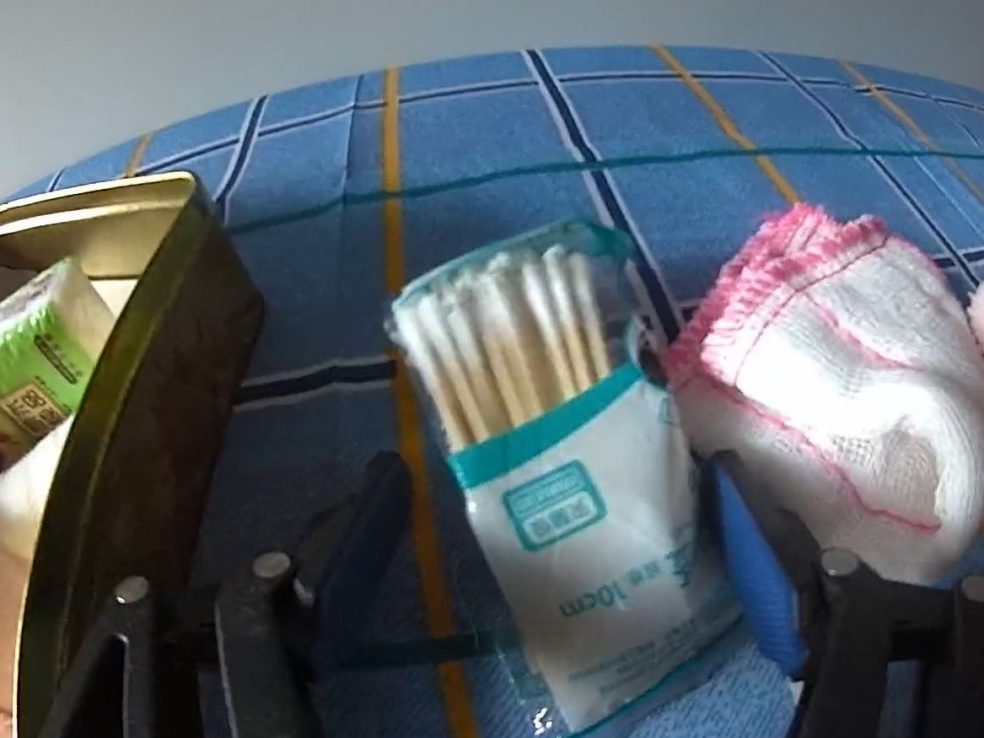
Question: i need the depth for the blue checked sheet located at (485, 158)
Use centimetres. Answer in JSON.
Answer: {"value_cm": 20.0}

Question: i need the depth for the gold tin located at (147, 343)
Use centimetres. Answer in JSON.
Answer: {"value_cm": 9.2}

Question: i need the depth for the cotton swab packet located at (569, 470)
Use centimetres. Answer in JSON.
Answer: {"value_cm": 9.6}

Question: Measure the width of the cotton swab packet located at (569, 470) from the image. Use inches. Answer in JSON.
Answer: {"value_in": 1.8}

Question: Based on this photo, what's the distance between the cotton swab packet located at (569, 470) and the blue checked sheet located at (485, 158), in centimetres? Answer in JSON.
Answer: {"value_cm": 14.5}

